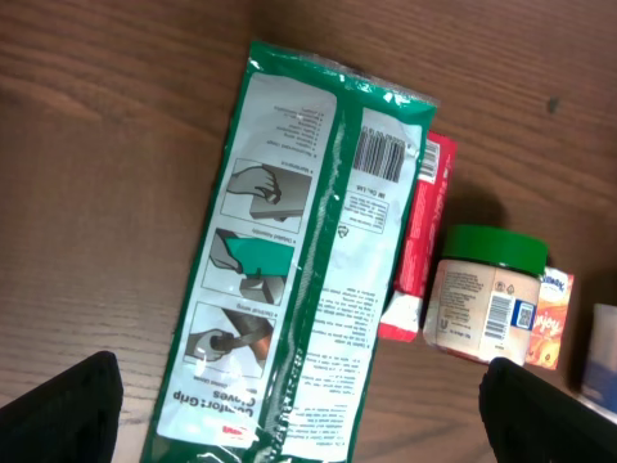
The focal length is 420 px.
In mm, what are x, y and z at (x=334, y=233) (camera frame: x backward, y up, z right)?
(-278, -1, 17)

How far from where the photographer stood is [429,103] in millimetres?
303

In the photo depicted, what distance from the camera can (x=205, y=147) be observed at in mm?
275

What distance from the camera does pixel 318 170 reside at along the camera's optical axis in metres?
0.28

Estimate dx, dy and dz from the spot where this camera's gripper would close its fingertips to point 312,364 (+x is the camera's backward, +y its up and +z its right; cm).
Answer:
(-17.7, -5.3, 0.4)

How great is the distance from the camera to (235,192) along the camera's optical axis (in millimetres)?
265

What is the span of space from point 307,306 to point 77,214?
15.4 centimetres

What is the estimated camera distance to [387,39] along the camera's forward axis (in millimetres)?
311

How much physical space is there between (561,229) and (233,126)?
0.912 ft

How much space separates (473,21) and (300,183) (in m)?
0.20

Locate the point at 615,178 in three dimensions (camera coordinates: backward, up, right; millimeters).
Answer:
(-362, 47, 268)

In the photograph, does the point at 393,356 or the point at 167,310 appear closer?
the point at 167,310

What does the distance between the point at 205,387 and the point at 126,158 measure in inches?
5.98

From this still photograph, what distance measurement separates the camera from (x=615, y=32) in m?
0.37

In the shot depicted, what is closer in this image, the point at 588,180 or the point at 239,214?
the point at 239,214

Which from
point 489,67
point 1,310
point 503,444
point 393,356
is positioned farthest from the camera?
point 489,67

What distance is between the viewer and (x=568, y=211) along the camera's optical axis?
0.35 metres

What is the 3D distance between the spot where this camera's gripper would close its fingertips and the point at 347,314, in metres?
0.19

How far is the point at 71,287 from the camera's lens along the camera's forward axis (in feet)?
0.83

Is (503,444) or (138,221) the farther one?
(138,221)

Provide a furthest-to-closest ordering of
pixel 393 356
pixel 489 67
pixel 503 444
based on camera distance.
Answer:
1. pixel 489 67
2. pixel 393 356
3. pixel 503 444

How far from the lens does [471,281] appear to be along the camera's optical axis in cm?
26.2

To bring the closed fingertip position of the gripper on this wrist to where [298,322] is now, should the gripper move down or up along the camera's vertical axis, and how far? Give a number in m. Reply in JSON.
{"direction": "down", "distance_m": 0.024}

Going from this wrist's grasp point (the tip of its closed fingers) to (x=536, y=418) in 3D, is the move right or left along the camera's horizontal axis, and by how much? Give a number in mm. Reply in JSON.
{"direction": "right", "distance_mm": 43}

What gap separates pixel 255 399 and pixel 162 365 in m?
0.06

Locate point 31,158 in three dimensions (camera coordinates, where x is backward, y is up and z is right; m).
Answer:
(-0.249, 0.044, -0.168)

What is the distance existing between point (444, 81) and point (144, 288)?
265 millimetres
